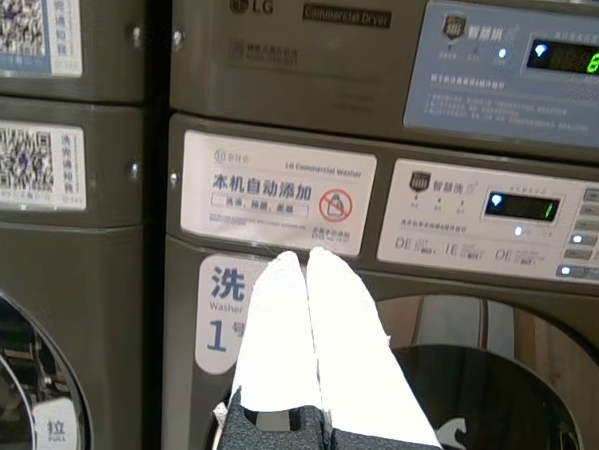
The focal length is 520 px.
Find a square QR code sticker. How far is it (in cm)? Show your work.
Pixel: (33, 153)
Edge pixels: (35, 125), (35, 206)
Apparent size = 206 - 125 = 81 px
Real size: about 8.4 cm
Depth = focal length * real size / apparent size = 520 * 8.4 / 81 = 53.9 cm
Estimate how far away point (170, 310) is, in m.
0.613
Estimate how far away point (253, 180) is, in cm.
52.0
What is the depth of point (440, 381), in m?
0.619
